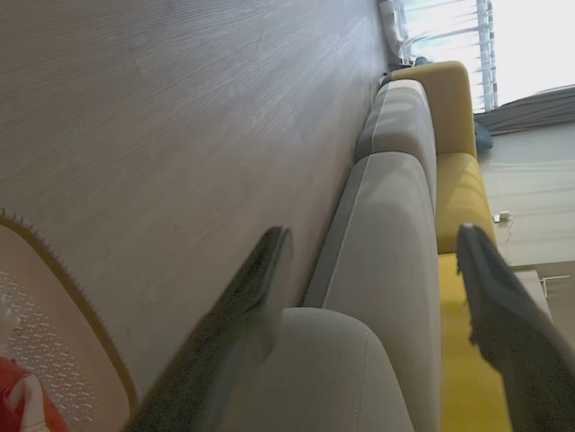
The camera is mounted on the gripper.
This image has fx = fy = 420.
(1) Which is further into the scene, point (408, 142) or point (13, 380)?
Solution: Point (408, 142).
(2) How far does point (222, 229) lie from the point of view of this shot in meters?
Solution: 0.92 m.
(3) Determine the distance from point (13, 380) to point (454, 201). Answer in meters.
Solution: 2.27 m.
